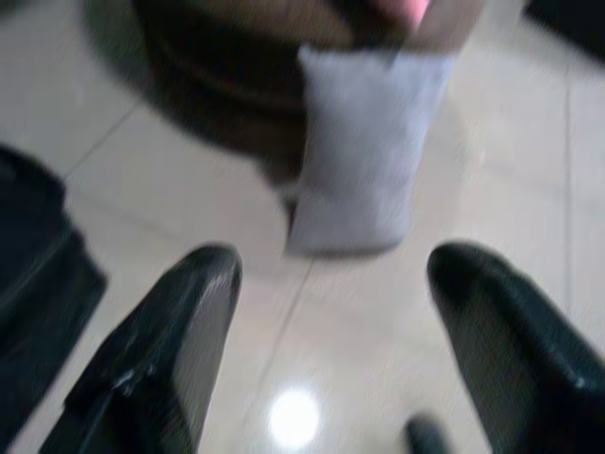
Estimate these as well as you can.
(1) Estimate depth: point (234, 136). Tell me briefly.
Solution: 90.7 cm from the camera.
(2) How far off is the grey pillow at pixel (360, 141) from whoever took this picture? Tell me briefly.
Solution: 66.7 cm or so.
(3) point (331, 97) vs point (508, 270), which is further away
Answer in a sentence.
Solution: The more distant is point (331, 97).
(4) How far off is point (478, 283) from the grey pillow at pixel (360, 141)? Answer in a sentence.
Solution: It's about 61.1 cm.
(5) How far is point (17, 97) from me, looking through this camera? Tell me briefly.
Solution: Close to 87.3 cm.
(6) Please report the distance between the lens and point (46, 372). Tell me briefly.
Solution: 57.2 cm or so.
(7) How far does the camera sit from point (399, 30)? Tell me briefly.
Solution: Close to 67.2 cm.
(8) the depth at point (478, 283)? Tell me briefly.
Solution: 8.0 cm, roughly.
